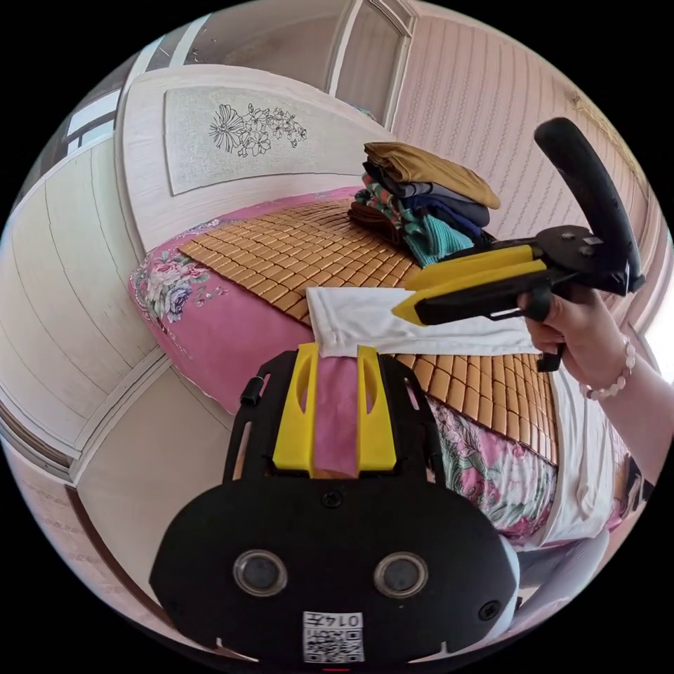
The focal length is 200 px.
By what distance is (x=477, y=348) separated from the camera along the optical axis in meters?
0.281

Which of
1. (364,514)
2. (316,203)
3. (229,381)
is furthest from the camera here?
(316,203)

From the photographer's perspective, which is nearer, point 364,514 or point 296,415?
point 364,514

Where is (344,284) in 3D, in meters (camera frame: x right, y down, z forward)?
(0.010, -0.104, 0.338)

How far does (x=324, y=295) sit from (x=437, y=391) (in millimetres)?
209

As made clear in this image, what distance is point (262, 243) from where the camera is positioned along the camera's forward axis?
0.399 meters

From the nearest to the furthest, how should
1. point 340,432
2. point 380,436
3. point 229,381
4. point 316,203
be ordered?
point 380,436 < point 340,432 < point 229,381 < point 316,203

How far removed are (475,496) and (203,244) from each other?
0.685 meters

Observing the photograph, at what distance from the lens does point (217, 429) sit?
65.3 cm

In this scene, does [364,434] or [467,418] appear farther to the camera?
[467,418]

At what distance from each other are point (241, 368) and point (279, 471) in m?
0.203

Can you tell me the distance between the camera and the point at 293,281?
1.053 ft

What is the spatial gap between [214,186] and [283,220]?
27.9 centimetres

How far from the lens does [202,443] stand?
0.607 m

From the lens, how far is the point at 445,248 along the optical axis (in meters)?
0.415

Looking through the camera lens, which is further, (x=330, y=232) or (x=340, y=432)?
(x=330, y=232)

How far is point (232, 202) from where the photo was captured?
52.6 cm

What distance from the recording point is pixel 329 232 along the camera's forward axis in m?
0.490

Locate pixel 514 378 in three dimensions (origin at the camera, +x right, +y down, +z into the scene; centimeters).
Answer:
(30.9, 5.9, 26.0)

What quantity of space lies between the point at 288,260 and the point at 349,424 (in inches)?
12.51

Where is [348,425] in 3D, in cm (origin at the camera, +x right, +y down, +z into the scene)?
(1.1, 8.6, 20.1)

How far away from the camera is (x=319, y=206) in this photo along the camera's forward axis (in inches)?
26.55

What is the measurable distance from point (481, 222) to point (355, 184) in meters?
1.000
